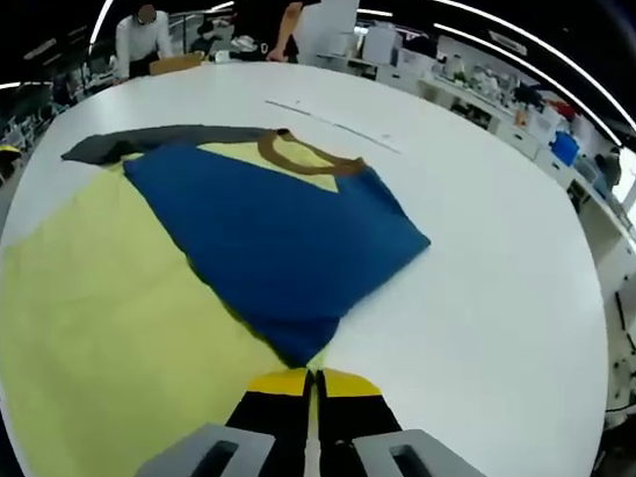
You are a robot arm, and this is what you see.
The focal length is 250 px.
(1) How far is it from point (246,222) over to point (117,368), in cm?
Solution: 14.2 centimetres.
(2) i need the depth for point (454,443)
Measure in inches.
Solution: 3.5 inches.
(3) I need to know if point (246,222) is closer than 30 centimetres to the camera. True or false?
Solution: True.
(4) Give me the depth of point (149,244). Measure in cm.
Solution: 16.2 centimetres.
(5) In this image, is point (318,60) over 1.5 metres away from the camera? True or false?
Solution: True.
